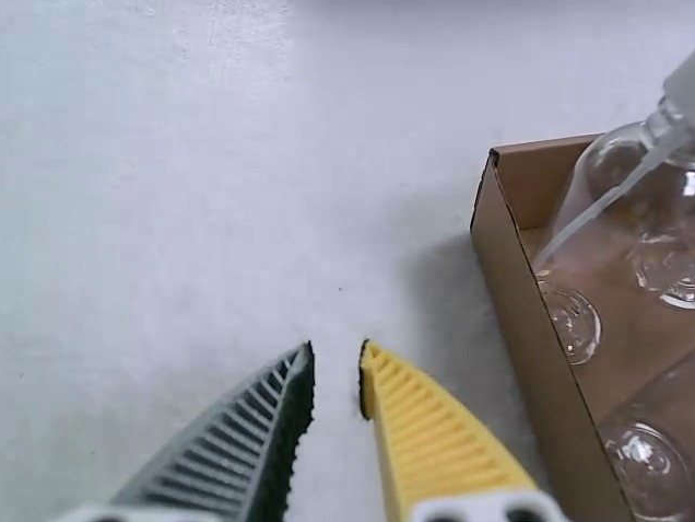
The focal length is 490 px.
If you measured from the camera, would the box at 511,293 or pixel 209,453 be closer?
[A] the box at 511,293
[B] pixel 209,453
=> B
